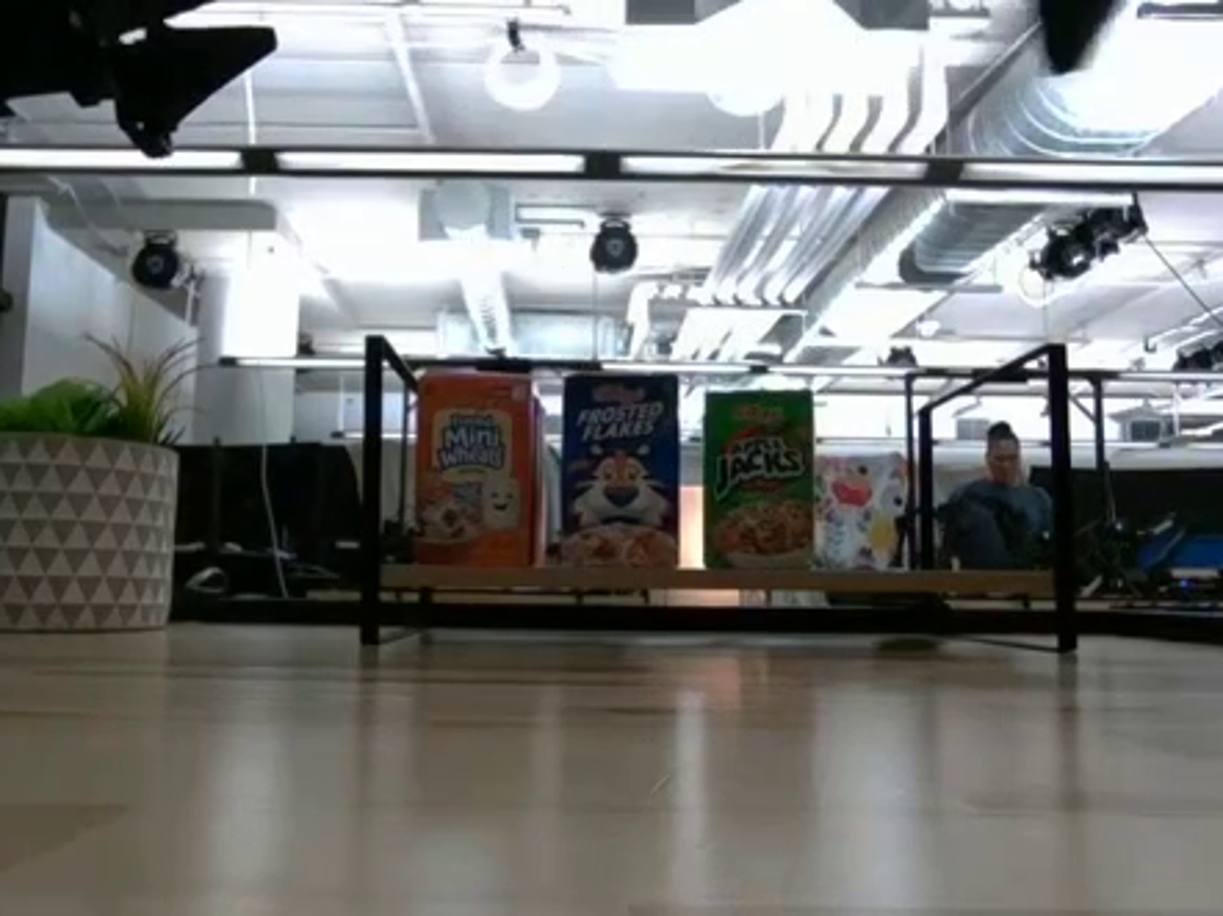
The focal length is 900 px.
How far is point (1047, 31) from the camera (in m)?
0.308
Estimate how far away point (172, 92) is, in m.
0.487
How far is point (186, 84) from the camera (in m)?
0.487
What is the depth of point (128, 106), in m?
0.491
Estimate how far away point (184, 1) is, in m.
0.426
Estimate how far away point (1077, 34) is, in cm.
30.3
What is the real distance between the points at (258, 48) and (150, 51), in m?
0.059
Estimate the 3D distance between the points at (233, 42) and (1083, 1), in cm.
40.5
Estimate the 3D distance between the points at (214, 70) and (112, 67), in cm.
5.0
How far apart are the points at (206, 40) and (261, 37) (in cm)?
3.0
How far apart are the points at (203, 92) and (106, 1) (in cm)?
8.9
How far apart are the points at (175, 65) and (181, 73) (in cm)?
0.6
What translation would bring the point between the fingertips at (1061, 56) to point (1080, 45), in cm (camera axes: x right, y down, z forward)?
0.3, -0.1, -0.6
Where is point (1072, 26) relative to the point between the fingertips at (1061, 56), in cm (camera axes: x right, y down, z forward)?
-0.1, -0.6, -0.8
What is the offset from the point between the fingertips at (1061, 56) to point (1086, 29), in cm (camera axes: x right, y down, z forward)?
0.5, -0.6, -0.7
